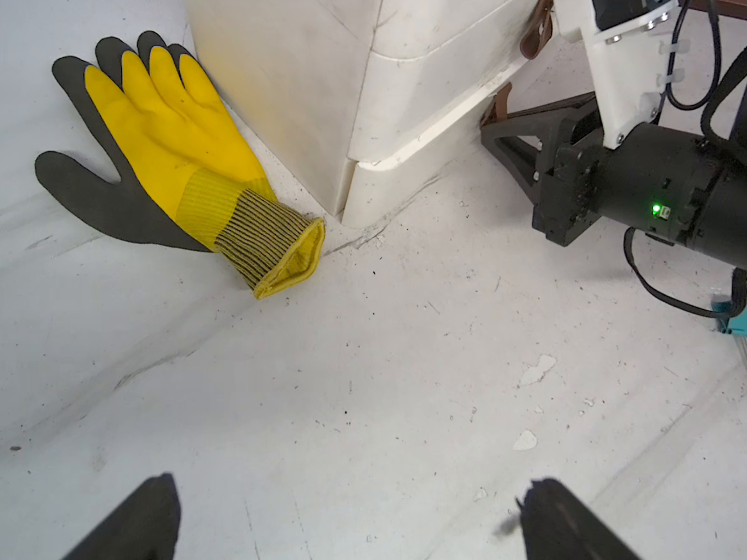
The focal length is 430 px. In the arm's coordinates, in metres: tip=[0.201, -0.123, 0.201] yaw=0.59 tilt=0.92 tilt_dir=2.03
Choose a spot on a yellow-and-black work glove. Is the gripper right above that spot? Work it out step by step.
Yellow-and-black work glove: at (151, 110)
Where the gripper would land: (306, 483)
Gap right in the image ≈ -0.124 m
Gap up in the image ≈ 0.228 m
Image right, in the arm's axes = (cos(yaw), sin(yaw)) = (cos(0.59), sin(0.59)) = (0.831, 0.556)
Image up, in the arm's axes = (-sin(yaw), cos(yaw)) = (-0.556, 0.831)
Move = gap right × image right + gap up × image up = -0.124 × (0.831, 0.556) + 0.228 × (-0.556, 0.831) = (-0.230, 0.121) m
Goal = tip + move = (0.201, -0.123) + (-0.230, 0.121) = (-0.029, -0.002) m
Length of the move = √((-0.230)² + 0.121²) = 0.260 m
Lined up (within 0.02 m)? 0.260 ≥ 0.02, so no
